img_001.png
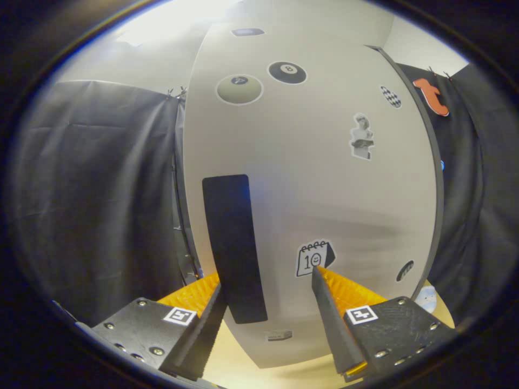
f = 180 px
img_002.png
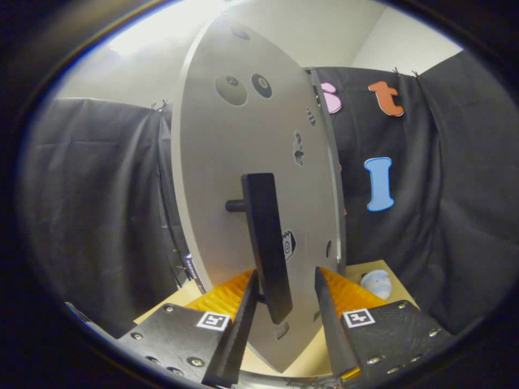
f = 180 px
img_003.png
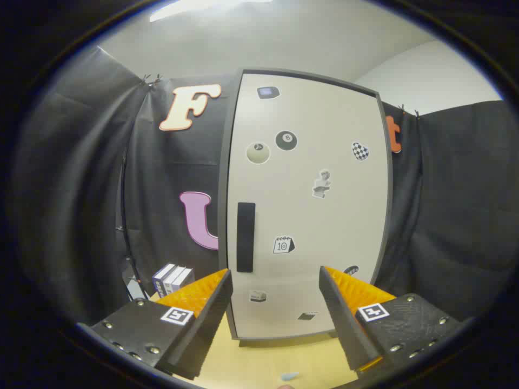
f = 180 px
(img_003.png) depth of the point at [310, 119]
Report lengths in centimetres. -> 31.7
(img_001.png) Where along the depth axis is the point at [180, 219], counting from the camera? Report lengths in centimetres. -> 87.9
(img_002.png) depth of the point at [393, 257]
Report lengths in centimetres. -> 76.9
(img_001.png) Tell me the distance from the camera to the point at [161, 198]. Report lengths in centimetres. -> 83.2
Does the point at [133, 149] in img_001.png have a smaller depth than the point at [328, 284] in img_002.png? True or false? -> false
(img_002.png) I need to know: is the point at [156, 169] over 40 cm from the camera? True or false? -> true
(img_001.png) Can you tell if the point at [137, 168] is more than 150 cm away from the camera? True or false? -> false
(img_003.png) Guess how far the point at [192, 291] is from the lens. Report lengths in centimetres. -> 9.7
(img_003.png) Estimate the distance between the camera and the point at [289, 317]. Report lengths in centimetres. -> 32.5
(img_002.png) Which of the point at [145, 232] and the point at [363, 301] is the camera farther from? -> point at [145, 232]
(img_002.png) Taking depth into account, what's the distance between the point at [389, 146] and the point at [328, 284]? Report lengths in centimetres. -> 94.3
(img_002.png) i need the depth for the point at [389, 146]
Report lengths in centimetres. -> 71.0
